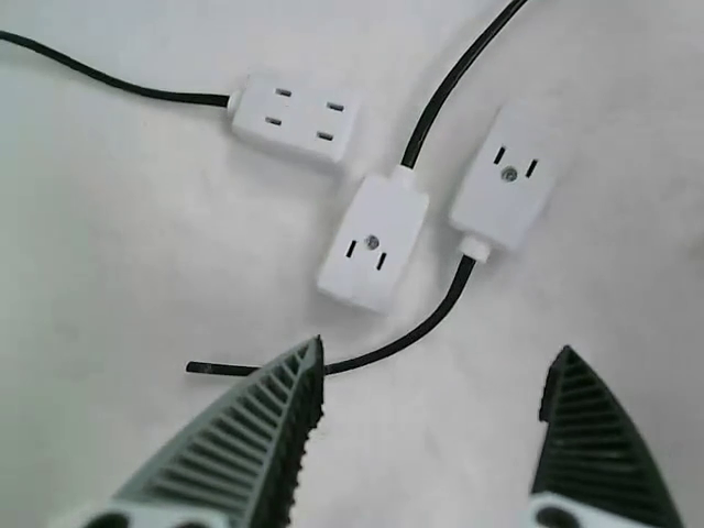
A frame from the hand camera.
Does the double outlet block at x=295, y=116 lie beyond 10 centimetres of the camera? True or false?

True.

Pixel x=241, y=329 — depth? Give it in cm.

18.6

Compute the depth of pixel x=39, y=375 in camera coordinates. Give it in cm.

19.8

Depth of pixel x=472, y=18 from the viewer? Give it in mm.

181

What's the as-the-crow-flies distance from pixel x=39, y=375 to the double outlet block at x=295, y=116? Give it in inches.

5.6

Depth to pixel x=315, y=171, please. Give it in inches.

7.3

